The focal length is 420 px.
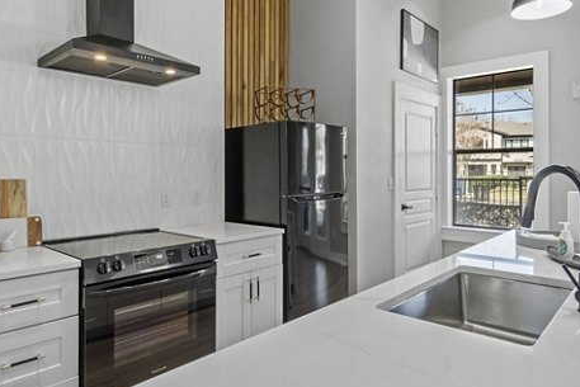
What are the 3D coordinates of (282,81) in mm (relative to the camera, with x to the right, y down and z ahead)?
(-73, -1034, 3827)

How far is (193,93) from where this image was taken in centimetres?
295

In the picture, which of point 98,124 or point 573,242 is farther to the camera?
point 98,124

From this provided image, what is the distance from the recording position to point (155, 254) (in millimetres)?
2013

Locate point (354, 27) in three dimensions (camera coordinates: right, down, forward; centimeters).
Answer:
(53, -137, 340)

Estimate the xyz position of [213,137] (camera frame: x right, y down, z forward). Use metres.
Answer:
(-0.57, -0.42, 3.11)

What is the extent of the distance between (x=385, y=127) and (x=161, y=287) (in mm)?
2554

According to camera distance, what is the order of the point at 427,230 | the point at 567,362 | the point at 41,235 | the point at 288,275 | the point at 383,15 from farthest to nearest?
the point at 427,230 > the point at 383,15 > the point at 288,275 > the point at 41,235 > the point at 567,362

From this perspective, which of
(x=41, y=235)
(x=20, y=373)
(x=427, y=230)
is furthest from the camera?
(x=427, y=230)

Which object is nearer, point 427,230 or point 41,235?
point 41,235

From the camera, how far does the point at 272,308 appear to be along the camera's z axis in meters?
2.73

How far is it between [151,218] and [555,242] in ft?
7.38

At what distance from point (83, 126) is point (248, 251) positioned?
47.7 inches

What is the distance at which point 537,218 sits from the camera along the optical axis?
4.13m

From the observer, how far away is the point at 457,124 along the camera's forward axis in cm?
482

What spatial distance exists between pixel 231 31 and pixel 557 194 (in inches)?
132

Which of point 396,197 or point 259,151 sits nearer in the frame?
point 259,151

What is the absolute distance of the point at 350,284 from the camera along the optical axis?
3.51m

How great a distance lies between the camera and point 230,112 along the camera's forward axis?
130 inches

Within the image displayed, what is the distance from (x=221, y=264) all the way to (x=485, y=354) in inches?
66.4

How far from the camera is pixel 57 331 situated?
5.57ft

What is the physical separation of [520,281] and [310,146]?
166cm

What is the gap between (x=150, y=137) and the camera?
8.87ft
